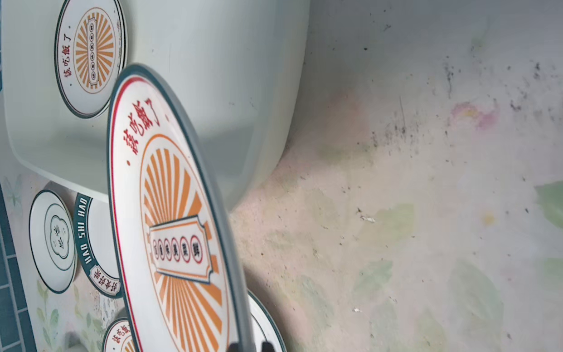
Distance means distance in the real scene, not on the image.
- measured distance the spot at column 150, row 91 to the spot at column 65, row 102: 17.0 inches
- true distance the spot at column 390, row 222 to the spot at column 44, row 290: 27.4 inches
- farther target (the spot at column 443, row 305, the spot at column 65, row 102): The spot at column 65, row 102
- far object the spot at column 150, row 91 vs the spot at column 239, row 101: The spot at column 239, row 101
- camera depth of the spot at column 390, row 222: 10.5 inches
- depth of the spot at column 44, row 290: 23.0 inches
